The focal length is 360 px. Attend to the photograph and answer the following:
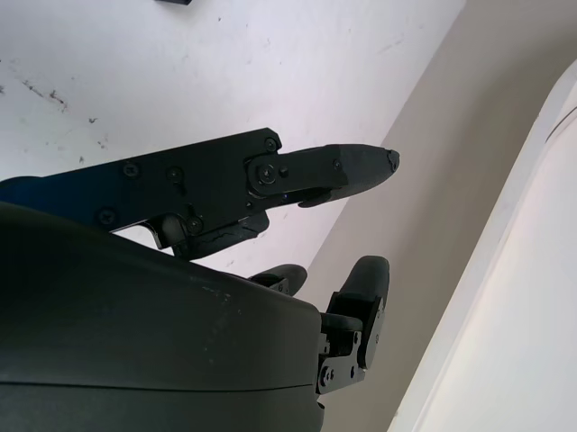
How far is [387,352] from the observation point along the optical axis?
27.16 inches

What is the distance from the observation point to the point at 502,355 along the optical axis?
2.141ft

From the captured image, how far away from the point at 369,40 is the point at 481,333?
56.1 cm

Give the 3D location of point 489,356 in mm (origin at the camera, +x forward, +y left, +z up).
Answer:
(655, -362, -262)

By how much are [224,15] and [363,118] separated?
0.360 meters

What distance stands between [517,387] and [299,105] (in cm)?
62.8

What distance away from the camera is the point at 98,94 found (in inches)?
10.00

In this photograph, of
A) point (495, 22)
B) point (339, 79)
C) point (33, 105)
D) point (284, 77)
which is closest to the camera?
point (33, 105)

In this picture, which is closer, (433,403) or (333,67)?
(333,67)

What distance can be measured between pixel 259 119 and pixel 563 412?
0.715 m

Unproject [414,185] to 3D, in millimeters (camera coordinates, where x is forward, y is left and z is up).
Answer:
(747, -249, 66)

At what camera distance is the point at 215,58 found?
32.2 centimetres

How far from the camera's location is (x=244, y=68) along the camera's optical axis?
35.5 cm

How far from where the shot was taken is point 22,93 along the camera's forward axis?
0.715ft

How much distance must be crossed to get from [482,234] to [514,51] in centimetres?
46.5

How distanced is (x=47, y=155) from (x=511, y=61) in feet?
2.959

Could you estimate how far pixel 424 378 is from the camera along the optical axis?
1.826 feet

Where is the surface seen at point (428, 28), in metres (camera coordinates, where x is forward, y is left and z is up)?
(0.694, -0.262, 0.373)

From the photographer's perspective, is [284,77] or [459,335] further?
[459,335]

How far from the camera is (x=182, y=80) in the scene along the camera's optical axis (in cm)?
30.4

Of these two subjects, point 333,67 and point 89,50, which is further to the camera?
point 333,67

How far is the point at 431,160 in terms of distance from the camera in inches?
29.84

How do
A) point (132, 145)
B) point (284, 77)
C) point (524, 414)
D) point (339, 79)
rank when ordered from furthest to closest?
point (524, 414)
point (339, 79)
point (284, 77)
point (132, 145)
